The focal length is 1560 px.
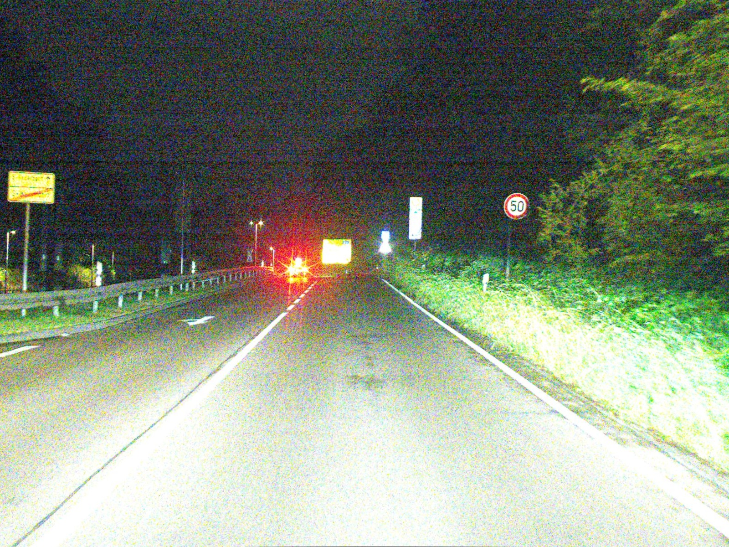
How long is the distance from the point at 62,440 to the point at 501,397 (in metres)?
5.45

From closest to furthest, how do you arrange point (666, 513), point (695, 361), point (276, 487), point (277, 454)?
point (666, 513), point (276, 487), point (277, 454), point (695, 361)

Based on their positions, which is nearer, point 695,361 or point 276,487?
point 276,487

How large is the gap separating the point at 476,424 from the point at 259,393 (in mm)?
3607

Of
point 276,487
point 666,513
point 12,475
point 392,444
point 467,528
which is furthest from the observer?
point 392,444

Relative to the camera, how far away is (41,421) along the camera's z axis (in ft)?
46.7

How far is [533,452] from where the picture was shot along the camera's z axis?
470 inches

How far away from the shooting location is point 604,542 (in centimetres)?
827

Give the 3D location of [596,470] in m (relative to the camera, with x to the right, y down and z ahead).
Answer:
(1.63, 1.38, 10.98)

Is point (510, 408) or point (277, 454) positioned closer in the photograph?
point (277, 454)

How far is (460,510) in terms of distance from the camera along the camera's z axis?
9.25m

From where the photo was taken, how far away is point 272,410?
1519 cm

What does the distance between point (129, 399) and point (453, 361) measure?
645 cm

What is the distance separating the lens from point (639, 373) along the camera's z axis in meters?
15.4

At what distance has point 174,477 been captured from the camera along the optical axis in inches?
413

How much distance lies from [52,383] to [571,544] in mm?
11158

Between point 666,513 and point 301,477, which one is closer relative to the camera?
point 666,513

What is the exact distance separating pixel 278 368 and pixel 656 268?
5.03 metres

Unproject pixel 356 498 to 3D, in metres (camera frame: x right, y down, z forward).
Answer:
(-0.05, 1.38, 9.64)

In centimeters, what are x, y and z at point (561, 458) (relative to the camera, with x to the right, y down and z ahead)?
(146, 136, 1154)

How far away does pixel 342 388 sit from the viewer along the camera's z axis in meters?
17.5

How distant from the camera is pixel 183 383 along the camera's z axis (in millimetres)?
18126

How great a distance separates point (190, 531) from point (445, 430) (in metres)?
5.12
